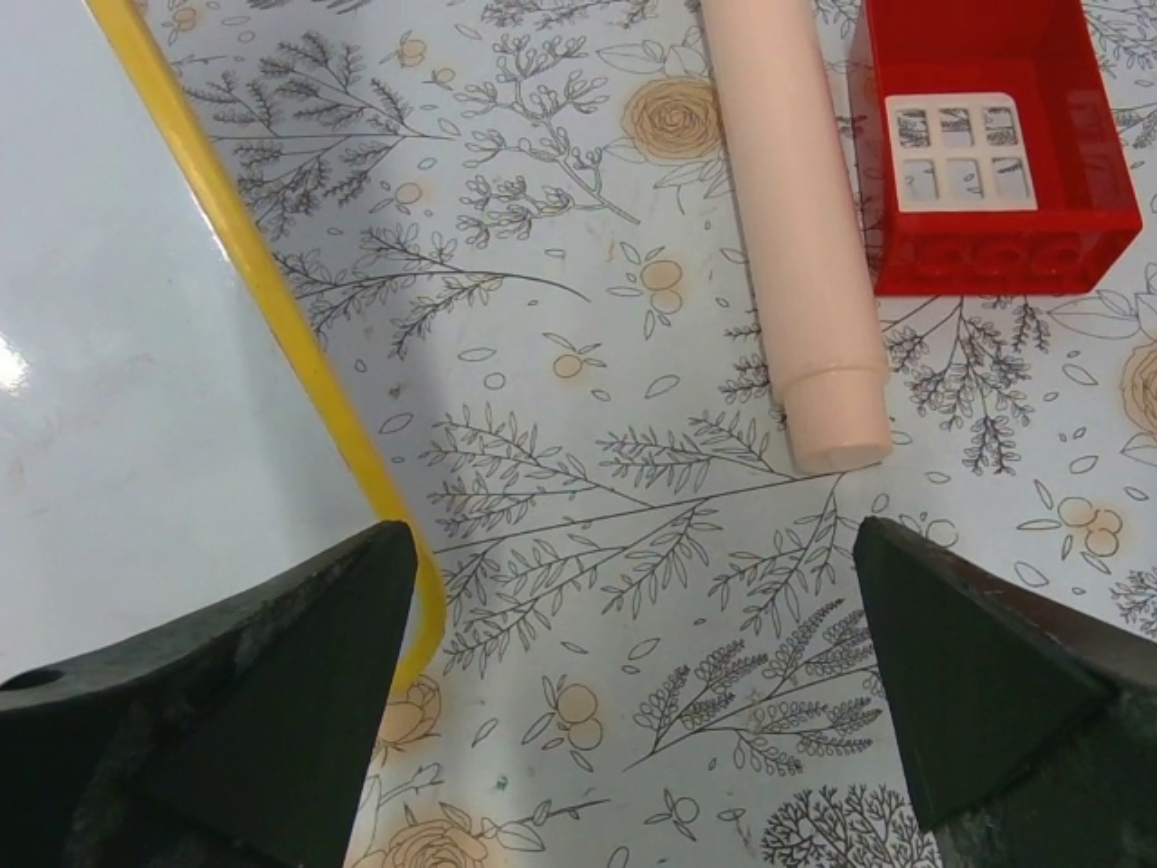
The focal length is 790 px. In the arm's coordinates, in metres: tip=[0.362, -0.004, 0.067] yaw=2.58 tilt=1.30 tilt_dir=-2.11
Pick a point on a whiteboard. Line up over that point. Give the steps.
Whiteboard: pixel (103, 469)
Going straight down, the gripper lands at: (651, 609)
Offset right in the image ≈ -0.101 m
Offset up in the image ≈ 0.012 m
Image right, in the arm's axes = (cos(yaw), sin(yaw)) = (cos(2.58), sin(2.58)) = (-0.846, 0.533)
Image up, in the arm's axes = (-sin(yaw), cos(yaw)) = (-0.533, -0.846)
Move = offset right × image right + offset up × image up = -0.101 × (-0.846, 0.533) + 0.012 × (-0.533, -0.846) = (0.079, -0.064) m
New position = tip + move = (0.362, -0.004) + (0.079, -0.064) = (0.441, -0.068) m
Length of the move = √(0.079² + (-0.064)²) = 0.102 m
Lined up before the move (within 0.02 m)? 0.102 ≥ 0.02, so no
